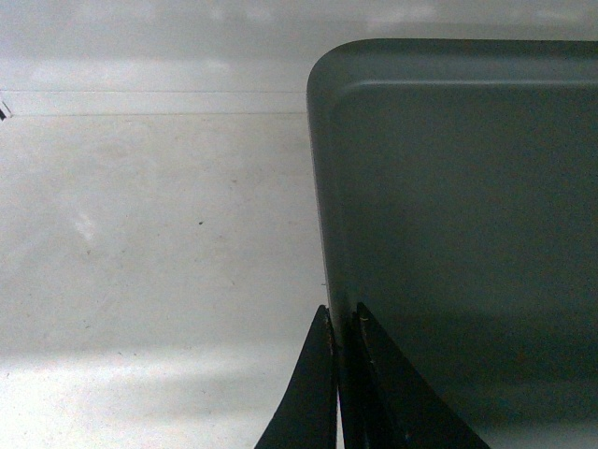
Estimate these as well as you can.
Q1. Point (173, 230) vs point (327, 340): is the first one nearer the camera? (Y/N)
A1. N

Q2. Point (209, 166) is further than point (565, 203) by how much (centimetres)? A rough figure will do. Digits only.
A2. 18

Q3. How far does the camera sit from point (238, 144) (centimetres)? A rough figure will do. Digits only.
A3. 32

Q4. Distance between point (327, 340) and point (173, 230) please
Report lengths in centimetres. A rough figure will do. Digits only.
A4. 21

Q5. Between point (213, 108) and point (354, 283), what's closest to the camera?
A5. point (354, 283)

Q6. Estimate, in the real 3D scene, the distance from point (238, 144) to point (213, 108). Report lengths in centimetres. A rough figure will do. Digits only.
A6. 5

